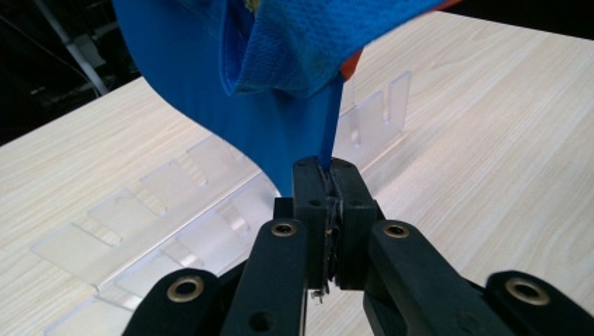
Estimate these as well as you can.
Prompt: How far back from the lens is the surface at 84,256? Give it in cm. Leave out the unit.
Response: 21.5

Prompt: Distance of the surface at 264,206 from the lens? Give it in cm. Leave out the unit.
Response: 21.5

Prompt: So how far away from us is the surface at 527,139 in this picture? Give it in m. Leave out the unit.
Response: 0.266

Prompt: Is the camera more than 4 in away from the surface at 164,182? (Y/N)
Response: Y.

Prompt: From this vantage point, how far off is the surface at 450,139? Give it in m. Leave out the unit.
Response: 0.281

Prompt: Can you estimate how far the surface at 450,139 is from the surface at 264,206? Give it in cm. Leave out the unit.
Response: 18.7

